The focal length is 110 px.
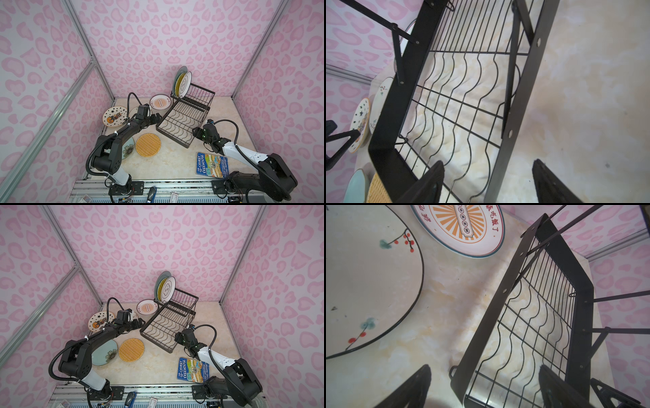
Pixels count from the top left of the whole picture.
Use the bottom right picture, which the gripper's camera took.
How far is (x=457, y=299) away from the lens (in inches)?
8.25

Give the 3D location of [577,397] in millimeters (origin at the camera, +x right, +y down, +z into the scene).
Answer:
(51, 46, 62)

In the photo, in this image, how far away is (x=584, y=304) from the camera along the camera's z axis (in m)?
0.355

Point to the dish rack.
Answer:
[493,310]

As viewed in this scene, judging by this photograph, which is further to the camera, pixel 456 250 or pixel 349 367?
pixel 456 250

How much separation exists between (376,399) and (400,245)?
0.639 ft

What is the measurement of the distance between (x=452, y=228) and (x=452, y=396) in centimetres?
28.1

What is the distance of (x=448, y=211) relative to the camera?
0.228m

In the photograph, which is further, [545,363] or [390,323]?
[545,363]

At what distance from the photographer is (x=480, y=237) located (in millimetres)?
255

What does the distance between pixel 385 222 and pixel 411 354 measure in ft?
0.597

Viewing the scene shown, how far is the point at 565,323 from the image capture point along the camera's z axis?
1.211 ft

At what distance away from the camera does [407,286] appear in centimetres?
16.4

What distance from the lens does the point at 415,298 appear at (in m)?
0.160

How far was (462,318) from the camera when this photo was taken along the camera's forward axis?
20.8 centimetres

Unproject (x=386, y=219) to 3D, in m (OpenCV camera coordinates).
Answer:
(-0.140, -0.117, 0.163)

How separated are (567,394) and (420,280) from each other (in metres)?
0.193

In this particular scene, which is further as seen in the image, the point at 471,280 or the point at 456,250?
the point at 471,280
